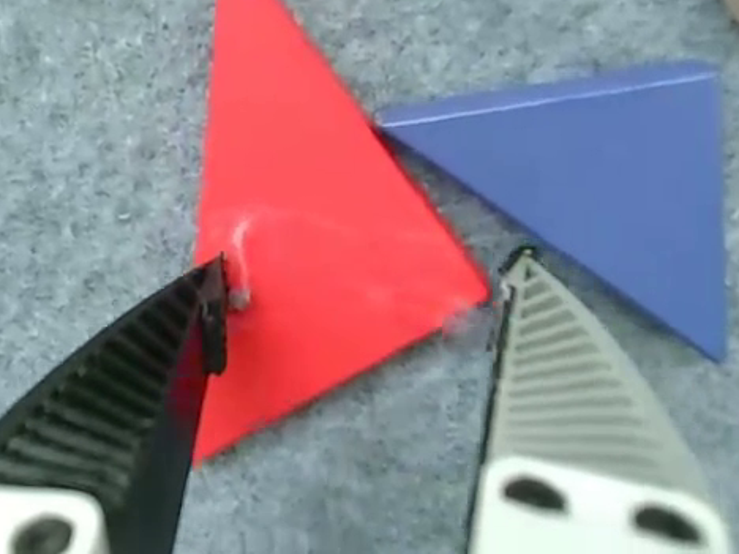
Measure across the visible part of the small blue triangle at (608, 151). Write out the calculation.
Physical size ≈ 3.2 cm
Opposite edges: (545, 244), (669, 63)
Apparent size = √((669 − 545)² + (244 − 63)²) = 219 px
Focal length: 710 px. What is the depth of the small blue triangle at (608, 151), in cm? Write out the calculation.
Depth = focal length × physical size / apparent size = 710 × 3.2 / 219 = 10.4 cm
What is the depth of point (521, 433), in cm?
8.4
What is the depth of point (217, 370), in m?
0.120
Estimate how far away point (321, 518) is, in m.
0.143
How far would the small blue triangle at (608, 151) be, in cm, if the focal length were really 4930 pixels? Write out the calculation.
Depth = focal length × physical size / apparent size = 4930 × 3.2 / 219 = 72.0 cm
